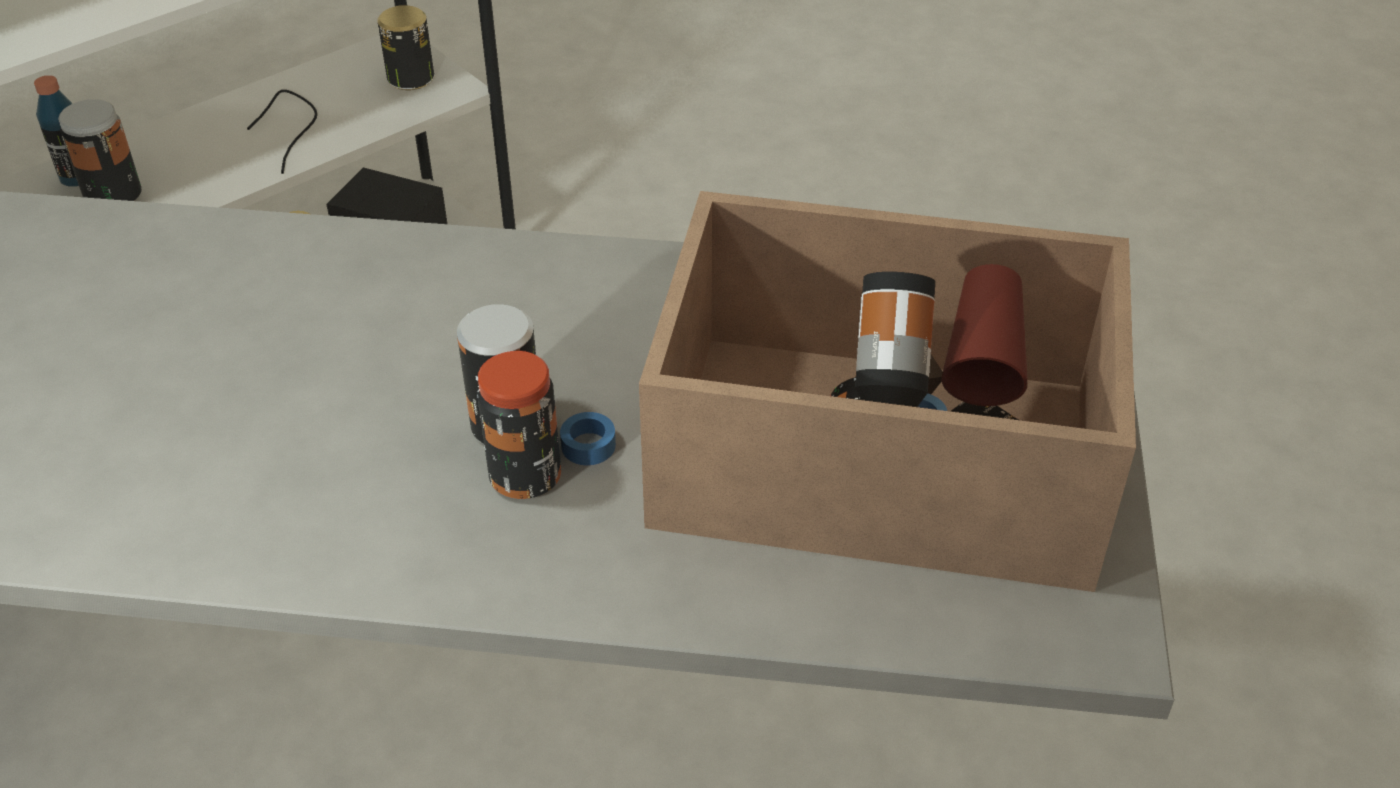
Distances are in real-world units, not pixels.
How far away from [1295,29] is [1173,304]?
3.246 ft

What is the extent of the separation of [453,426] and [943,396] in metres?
0.46

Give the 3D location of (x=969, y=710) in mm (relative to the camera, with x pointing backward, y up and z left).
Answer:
(-1883, -398, -339)

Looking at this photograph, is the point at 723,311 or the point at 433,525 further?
the point at 723,311

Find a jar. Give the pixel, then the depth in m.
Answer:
[519,424], 1.243 m

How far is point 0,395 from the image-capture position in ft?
4.62

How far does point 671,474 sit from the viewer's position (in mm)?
1235

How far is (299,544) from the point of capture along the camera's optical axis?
4.183ft

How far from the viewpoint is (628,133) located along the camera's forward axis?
2818 millimetres

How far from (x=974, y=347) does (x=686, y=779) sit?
0.80 meters

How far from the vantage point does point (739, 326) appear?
56.72 inches

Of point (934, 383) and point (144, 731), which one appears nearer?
point (934, 383)

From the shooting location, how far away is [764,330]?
4.719 feet

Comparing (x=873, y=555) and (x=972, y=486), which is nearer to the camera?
(x=972, y=486)

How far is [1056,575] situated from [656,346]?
37.9cm

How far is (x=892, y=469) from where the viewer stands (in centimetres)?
118.4

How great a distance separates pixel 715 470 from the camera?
1.22 metres

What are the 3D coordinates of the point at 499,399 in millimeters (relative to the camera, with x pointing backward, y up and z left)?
(-1228, -4, 164)
